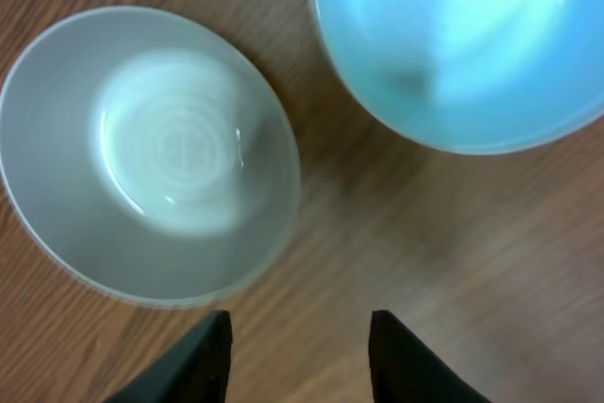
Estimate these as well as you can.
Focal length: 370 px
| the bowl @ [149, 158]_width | 5 in |
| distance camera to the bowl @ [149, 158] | 7 in |
